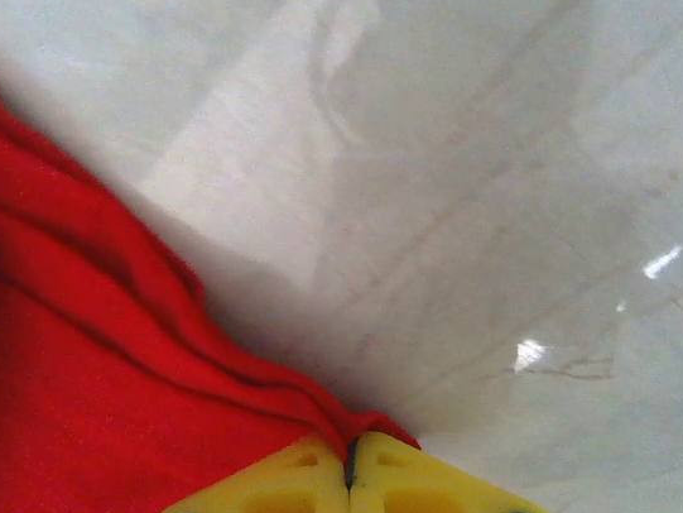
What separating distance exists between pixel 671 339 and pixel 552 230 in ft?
0.086

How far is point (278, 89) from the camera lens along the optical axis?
0.245 ft

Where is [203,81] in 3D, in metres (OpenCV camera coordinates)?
(-0.021, -0.027, 0.076)

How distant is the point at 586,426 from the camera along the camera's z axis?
0.086 meters

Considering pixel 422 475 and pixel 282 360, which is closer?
pixel 422 475

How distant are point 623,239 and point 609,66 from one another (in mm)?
24

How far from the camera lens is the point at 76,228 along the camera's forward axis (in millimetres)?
88

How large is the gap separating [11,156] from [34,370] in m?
0.045

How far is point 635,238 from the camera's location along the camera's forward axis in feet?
0.236

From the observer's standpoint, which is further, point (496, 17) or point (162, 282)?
point (162, 282)

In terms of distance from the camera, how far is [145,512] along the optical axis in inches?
4.29

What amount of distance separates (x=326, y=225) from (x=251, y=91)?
23 millimetres

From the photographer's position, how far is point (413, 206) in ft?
0.253

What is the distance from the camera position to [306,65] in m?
0.072

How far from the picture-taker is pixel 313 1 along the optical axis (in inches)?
2.71

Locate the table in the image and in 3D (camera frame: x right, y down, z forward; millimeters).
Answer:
[513, 159], at (25, -14, 71)

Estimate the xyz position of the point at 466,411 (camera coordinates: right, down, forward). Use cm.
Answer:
(2.3, 2.8, 9.0)

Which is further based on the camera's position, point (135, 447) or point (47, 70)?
point (135, 447)
